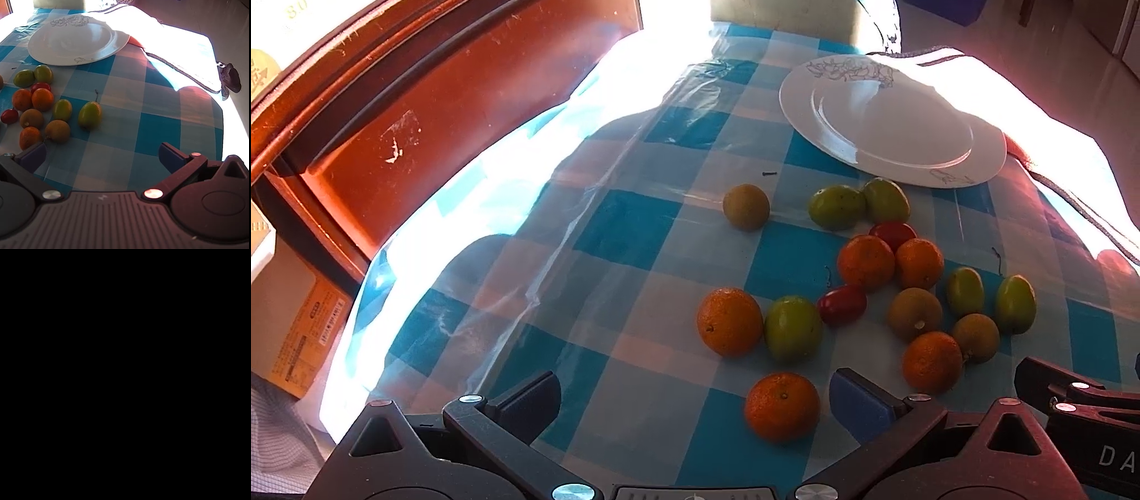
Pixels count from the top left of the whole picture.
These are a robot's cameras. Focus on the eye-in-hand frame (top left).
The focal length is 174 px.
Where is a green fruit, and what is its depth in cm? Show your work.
Position in the image: (89, 114)
Edge pixels: (86, 129), (94, 101)
Size in the image = sqrt((94 - 86)^2 + (129 - 101)^2) = 29 px
True size: about 3.4 cm
Distance from the camera = focal length * true size / size in the image = 174 * 3.4 / 29 = 20.4 cm
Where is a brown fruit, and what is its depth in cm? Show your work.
Position in the image: (57, 132)
Edge pixels: (53, 141), (62, 120)
Size in the image = sqrt((62 - 53)^2 + (141 - 120)^2) = 23 px
True size: about 2.6 cm
Distance from the camera = focal length * true size / size in the image = 174 * 2.6 / 23 = 19.7 cm
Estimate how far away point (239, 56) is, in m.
0.871
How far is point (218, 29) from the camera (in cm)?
108.0
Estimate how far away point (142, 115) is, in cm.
22.3
